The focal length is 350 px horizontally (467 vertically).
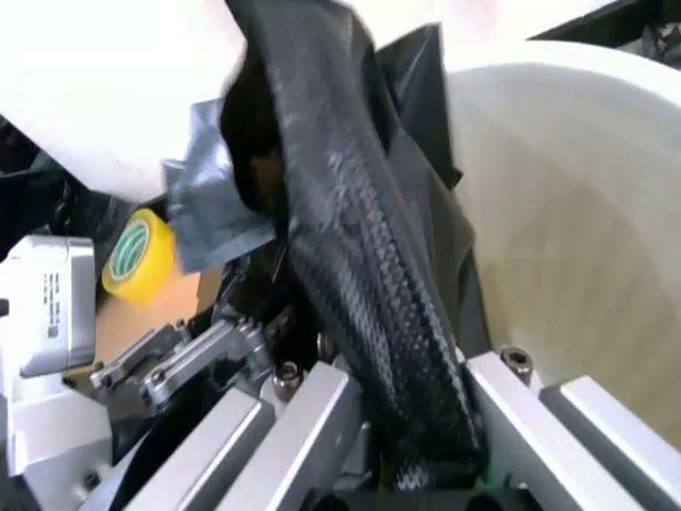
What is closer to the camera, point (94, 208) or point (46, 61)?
point (46, 61)

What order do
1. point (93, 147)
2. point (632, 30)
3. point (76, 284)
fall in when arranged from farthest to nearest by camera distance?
point (93, 147) → point (632, 30) → point (76, 284)

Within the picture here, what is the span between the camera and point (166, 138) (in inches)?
23.39

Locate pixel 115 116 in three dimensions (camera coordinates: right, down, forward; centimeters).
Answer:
(-36.3, -17.4, 56.5)

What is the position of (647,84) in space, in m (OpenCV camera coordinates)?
(0.146, -0.061, 0.160)

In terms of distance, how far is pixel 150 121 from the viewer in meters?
0.571

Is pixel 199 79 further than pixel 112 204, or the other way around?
pixel 112 204

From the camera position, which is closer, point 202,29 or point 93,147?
point 202,29

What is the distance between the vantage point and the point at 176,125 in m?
0.573

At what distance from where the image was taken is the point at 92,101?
54.6 centimetres

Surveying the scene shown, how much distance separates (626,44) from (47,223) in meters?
0.982

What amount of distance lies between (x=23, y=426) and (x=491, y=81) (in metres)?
0.273

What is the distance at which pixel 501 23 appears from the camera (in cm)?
44.2

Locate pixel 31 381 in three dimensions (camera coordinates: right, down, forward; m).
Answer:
(-0.122, 0.037, 0.138)

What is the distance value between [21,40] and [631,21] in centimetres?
82.1

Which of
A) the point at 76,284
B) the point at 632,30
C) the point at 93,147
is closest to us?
the point at 76,284

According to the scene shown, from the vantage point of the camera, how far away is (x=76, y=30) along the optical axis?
467 mm

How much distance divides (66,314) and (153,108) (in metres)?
0.482

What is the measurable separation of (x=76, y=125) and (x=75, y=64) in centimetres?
10.8

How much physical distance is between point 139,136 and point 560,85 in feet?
2.037

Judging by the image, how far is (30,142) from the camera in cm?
63.7

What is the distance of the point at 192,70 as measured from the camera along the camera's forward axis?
1.649ft

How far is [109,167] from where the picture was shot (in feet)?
2.141
